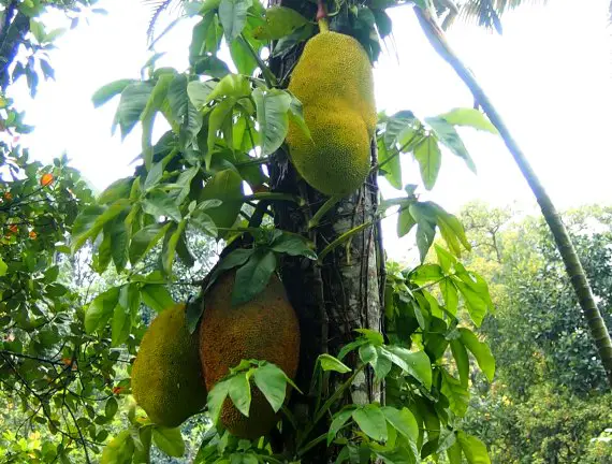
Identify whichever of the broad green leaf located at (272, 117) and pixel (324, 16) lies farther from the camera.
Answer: pixel (324, 16)
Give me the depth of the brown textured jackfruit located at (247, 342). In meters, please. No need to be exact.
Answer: 2.63 m
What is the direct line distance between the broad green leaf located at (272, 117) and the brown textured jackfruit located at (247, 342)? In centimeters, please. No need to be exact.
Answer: 60 cm
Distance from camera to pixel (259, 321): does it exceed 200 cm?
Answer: yes
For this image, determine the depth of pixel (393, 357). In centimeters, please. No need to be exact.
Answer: 248 cm
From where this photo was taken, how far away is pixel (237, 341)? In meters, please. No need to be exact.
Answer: 2.64 m
